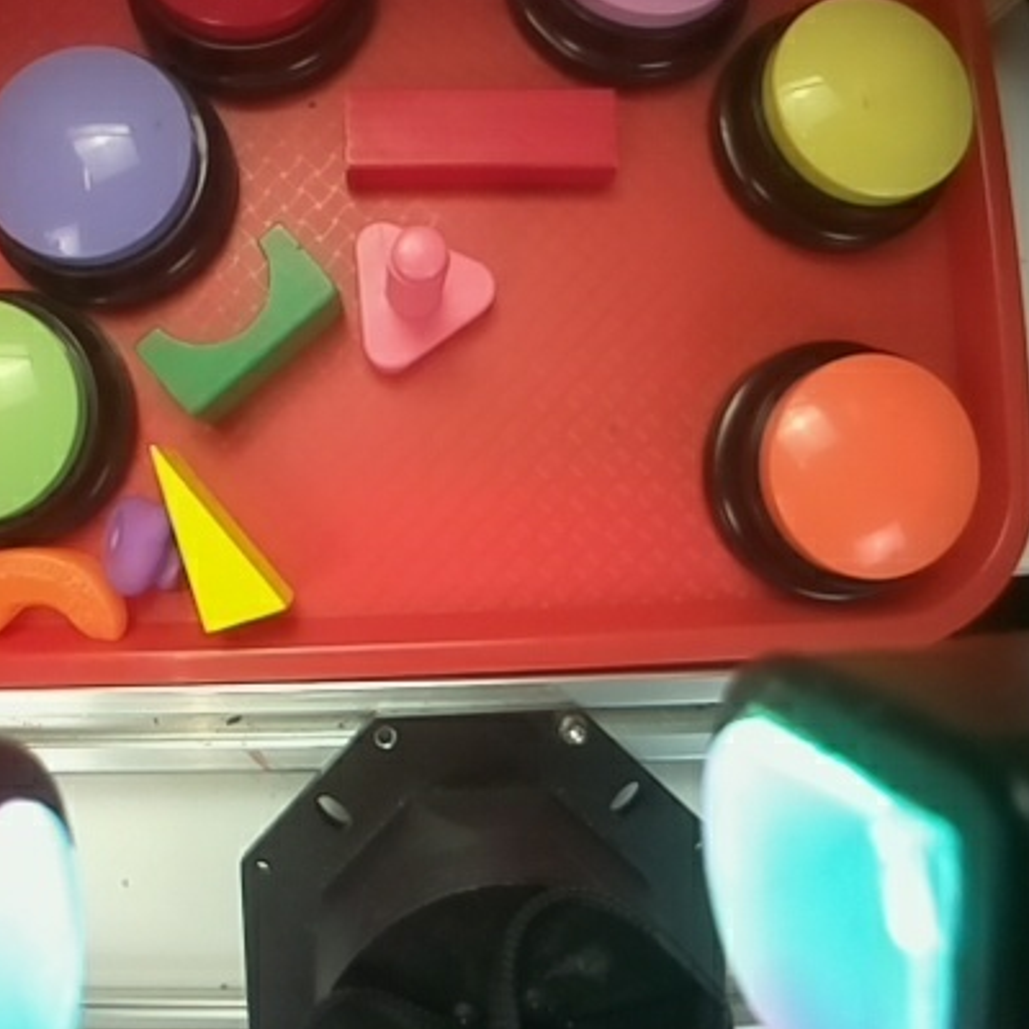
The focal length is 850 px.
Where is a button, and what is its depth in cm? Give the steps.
Pixel: (865, 78)
Edges: (785, 34), (952, 168)
Span in pixels = √((952 - 785)² + (168 - 34)²) = 214 px
Real span ≈ 7.2 cm
Depth = focal length · real span / span in pixels = 850 · 7.2 / 214 = 28.6 cm
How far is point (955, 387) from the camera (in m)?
0.30
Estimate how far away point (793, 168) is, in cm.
27.6
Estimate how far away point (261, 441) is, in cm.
29.1
